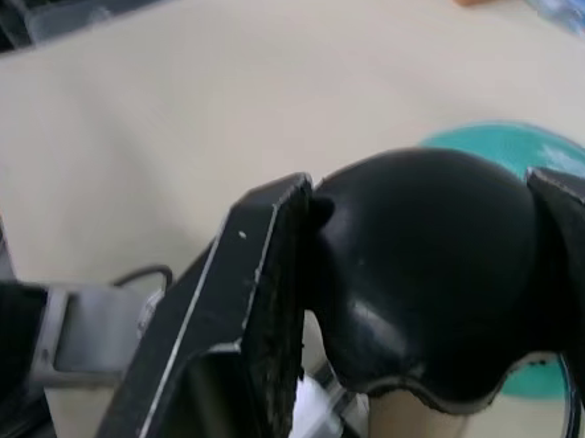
The black handle is roughly 40 millimetres across.
The distance from the camera to the black handle is 73 millimetres.
